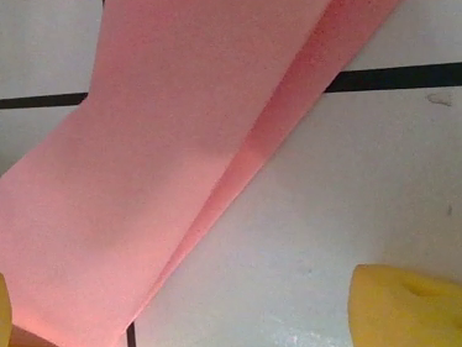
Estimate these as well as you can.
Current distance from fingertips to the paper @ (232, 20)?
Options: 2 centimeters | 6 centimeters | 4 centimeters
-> 6 centimeters
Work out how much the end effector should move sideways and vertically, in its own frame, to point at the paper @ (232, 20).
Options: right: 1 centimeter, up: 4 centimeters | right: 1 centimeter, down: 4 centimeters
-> right: 1 centimeter, up: 4 centimeters
